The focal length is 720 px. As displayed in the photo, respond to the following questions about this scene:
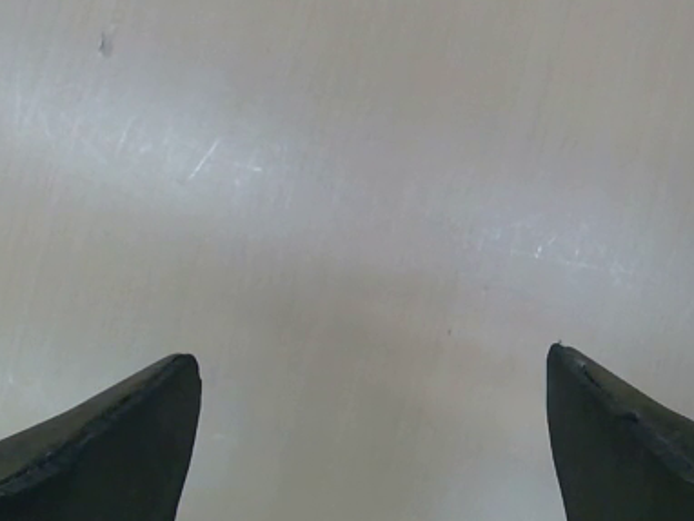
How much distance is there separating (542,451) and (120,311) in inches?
6.92

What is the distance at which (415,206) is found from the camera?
28.2 cm

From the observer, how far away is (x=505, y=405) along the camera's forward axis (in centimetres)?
27.6

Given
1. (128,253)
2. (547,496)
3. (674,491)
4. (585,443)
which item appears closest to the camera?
(674,491)

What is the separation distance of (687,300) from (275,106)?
17.9cm

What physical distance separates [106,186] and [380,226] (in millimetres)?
111

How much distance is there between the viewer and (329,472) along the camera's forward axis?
282mm

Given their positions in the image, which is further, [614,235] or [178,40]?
[178,40]

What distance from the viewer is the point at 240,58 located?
0.291 metres

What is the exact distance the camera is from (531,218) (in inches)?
10.89

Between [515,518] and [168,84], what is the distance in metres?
0.220

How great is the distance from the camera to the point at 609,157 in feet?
0.899

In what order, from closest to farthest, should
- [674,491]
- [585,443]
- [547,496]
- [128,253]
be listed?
[674,491], [585,443], [547,496], [128,253]

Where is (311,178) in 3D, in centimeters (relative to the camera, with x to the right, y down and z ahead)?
(-1.4, -3.2, 28.6)

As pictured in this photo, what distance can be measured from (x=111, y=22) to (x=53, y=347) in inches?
5.24

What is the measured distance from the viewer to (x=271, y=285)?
28.7cm

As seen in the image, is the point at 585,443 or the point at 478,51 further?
the point at 478,51

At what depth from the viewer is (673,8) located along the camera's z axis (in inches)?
10.76

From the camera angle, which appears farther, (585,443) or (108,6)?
(108,6)

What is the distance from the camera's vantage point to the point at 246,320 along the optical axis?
288 mm

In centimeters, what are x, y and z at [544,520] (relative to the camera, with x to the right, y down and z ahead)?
(7.7, 10.1, 27.3)

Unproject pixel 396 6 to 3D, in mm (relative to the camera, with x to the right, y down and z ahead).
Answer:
(20, -101, 285)

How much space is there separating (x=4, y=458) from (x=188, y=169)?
8.23 inches
